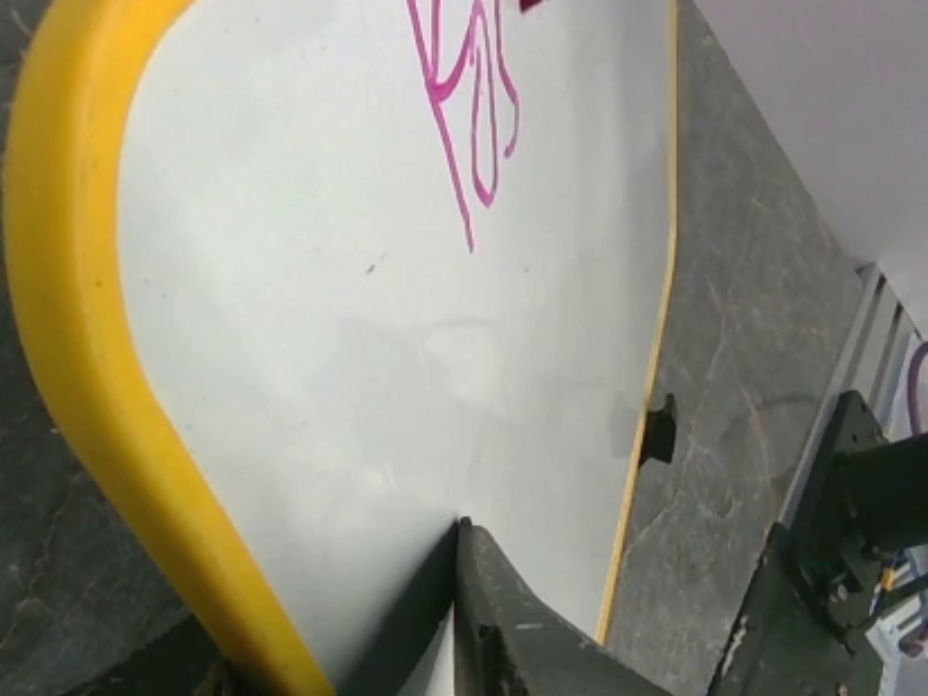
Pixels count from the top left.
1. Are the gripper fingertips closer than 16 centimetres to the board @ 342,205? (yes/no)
yes
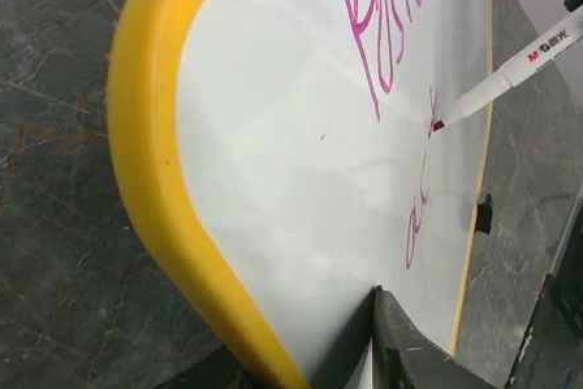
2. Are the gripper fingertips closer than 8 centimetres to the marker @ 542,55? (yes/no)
no
